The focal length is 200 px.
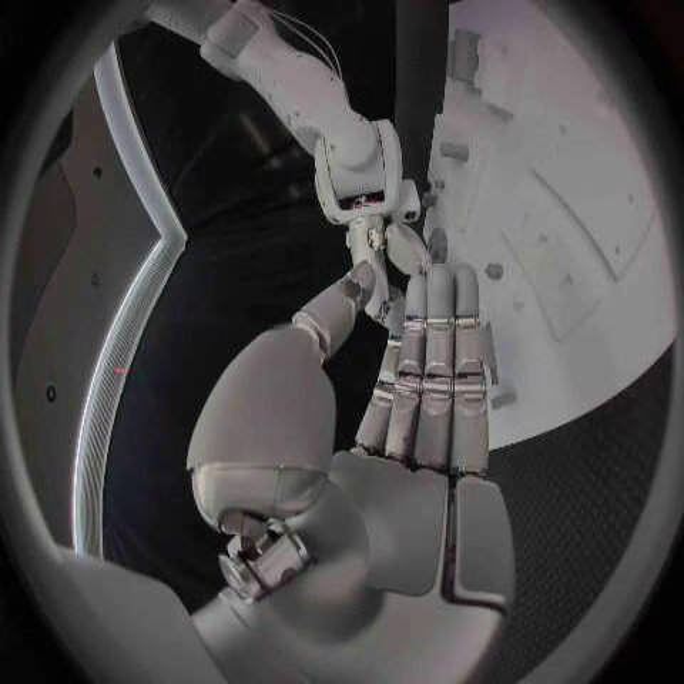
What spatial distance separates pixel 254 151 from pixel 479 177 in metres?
1.32

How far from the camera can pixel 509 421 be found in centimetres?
15.3

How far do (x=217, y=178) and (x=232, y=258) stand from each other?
0.50 metres

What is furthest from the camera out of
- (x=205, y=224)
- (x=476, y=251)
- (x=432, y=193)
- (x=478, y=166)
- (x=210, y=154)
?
(x=205, y=224)

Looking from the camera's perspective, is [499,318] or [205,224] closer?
[499,318]

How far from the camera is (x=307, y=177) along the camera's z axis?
3.723 ft

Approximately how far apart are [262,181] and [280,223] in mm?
271

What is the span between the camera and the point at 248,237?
3.753 feet

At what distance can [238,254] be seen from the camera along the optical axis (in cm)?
106.7

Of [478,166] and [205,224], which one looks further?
[205,224]

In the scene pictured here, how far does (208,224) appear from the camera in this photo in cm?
117.2

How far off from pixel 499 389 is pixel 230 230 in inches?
63.44

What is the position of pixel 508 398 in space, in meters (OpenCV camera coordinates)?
(0.158, 0.044, 0.147)

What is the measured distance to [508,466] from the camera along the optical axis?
0.521 ft

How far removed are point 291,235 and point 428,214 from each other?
99.3 centimetres

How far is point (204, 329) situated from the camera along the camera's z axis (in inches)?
32.08

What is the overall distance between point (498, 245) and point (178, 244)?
5.821ft

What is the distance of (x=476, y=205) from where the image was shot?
7.24 inches

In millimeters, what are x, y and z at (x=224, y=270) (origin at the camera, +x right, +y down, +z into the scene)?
(-734, -346, 1006)

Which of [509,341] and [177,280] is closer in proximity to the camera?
[509,341]

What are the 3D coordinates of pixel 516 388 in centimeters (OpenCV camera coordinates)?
(16.7, 3.7, 14.5)

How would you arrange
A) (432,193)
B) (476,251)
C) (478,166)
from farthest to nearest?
1. (432,193)
2. (476,251)
3. (478,166)

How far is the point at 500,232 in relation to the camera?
15.0cm
